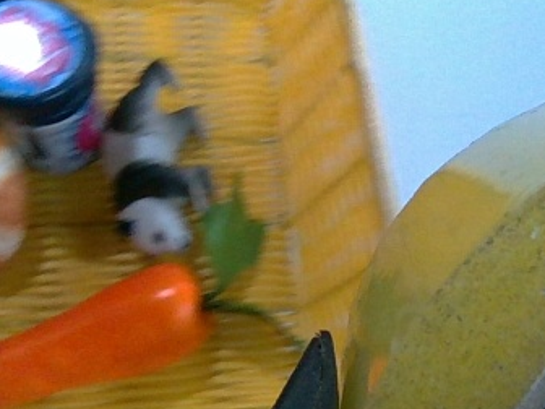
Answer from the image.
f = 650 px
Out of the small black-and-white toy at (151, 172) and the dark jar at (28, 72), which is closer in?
the dark jar

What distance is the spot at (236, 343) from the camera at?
28.9 centimetres

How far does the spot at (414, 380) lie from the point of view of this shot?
6.6 centimetres

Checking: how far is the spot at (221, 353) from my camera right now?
28.7 centimetres

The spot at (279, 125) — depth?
32.6 centimetres

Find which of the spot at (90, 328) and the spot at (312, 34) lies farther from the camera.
the spot at (312, 34)

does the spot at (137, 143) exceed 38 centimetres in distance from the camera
no

